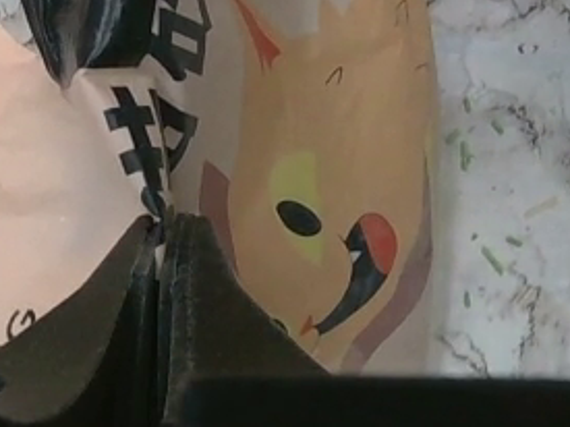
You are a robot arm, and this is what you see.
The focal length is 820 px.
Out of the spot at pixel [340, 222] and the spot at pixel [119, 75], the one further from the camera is the spot at pixel [340, 222].
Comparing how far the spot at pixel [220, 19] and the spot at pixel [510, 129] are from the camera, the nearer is the spot at pixel [220, 19].
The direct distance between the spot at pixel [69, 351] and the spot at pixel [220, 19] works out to 8 cm.
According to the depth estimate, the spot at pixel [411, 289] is 21 cm from the camera.
